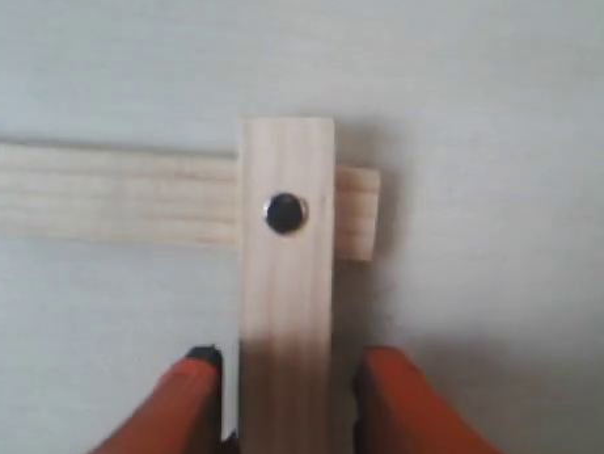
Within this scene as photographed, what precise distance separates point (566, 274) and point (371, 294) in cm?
4.0

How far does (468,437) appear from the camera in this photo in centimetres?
8.6

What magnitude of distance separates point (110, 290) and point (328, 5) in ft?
0.240

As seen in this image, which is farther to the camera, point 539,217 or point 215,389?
point 539,217

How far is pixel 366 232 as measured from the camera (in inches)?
4.77

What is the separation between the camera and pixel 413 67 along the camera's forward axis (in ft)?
0.428

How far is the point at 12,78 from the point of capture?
0.132m

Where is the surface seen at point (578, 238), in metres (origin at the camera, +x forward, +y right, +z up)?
(0.133, 0.056, -0.002)

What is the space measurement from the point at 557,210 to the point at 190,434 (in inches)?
3.39

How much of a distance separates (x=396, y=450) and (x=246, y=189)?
0.162ft

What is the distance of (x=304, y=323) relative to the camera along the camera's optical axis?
0.117 meters

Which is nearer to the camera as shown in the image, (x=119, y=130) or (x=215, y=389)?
(x=215, y=389)

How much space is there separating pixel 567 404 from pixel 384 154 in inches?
2.55

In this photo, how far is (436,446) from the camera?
0.084 meters

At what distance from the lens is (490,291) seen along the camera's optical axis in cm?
13.4

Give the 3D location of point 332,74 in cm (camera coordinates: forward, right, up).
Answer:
(13.1, 0.6, 3.1)

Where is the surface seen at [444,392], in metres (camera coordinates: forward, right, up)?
(0.137, 0.030, -0.035)

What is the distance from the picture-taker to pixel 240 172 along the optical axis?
0.113 m

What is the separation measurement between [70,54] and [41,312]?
0.176 ft

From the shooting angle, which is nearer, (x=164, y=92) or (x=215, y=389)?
(x=215, y=389)

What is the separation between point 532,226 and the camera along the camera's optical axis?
0.436 feet
